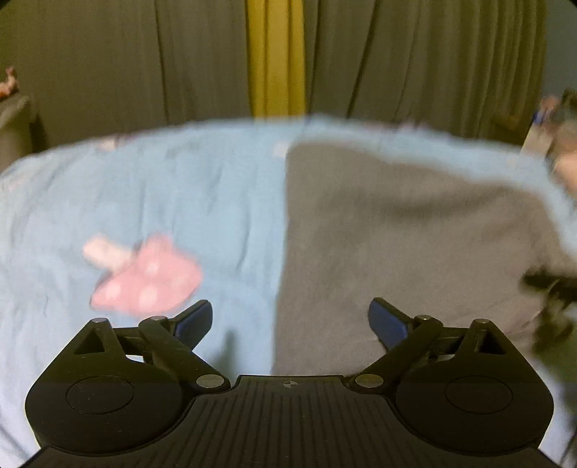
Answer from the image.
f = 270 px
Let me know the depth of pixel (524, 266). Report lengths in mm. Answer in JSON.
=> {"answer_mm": 163}
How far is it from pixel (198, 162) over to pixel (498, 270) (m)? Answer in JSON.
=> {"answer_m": 0.383}
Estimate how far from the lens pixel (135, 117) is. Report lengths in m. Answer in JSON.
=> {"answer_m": 0.987}
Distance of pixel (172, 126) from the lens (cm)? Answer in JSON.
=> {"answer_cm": 105.4}
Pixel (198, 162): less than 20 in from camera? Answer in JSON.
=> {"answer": true}
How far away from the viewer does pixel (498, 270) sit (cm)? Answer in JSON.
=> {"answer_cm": 16.3}
